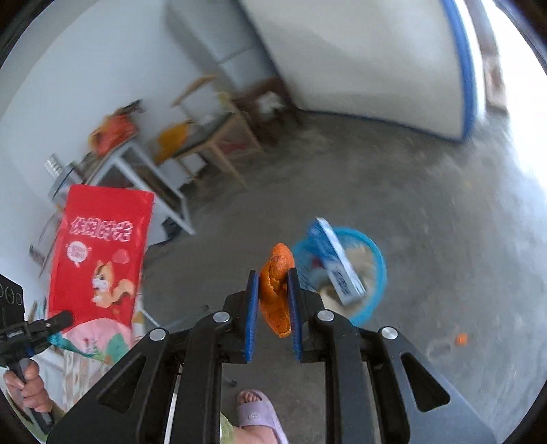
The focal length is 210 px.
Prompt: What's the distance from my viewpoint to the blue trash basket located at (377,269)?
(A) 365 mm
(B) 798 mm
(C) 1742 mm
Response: (A)

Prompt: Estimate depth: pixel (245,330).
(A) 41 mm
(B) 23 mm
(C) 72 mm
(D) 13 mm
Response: (C)

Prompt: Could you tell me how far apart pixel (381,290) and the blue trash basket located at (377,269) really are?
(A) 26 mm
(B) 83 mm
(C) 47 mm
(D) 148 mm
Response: (C)

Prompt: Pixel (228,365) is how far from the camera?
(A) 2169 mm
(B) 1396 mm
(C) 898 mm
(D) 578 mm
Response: (D)

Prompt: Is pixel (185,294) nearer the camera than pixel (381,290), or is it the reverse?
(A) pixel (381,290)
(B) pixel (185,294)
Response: (A)

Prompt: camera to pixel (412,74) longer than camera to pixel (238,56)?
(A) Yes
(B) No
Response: (B)

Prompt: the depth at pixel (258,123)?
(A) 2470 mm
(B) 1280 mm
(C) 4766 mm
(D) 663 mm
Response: (B)

